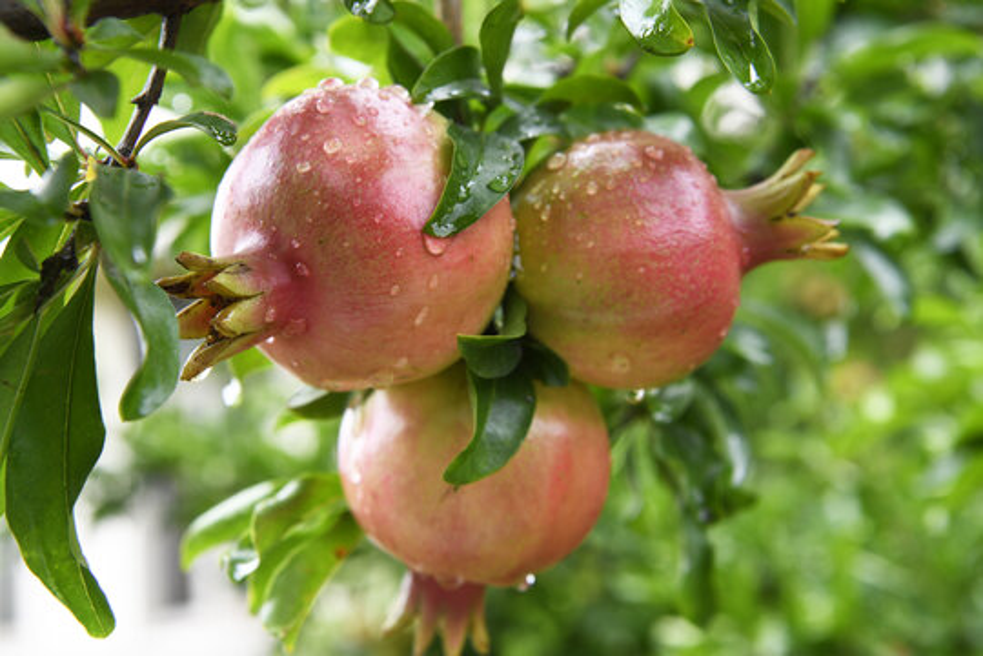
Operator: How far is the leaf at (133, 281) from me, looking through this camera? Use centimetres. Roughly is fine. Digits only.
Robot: 33
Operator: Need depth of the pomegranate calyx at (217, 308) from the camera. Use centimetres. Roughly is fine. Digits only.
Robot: 37
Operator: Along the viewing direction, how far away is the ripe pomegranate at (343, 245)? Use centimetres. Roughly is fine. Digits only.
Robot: 36
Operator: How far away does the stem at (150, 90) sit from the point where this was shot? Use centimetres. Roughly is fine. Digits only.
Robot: 39
